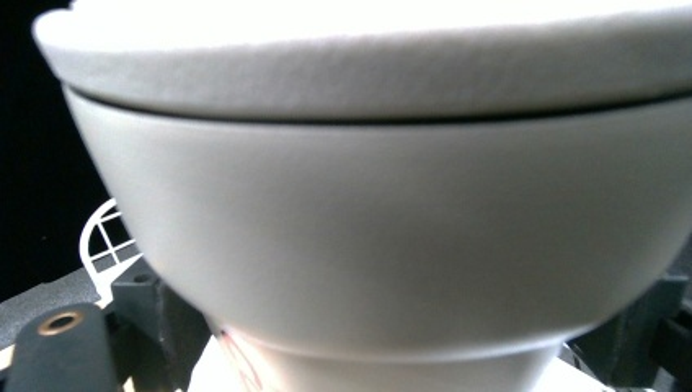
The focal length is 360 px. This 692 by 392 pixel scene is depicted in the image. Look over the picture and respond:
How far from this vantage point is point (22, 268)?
3.901 feet

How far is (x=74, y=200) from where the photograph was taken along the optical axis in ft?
3.93

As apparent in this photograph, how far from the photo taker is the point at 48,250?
121.5 centimetres

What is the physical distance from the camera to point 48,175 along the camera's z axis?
44.01 inches

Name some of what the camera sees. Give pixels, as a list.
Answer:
- wire rack (105, 237)

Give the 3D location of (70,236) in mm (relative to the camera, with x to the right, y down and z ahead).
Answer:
(-970, 143, 1244)

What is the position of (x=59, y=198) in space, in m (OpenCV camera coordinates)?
(-0.947, 0.009, 1.166)

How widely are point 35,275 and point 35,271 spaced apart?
1.5 cm

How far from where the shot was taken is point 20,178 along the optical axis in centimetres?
107.4

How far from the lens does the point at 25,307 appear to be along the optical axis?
123.5 centimetres

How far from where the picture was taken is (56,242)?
122.3 centimetres

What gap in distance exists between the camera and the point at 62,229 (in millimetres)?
1216
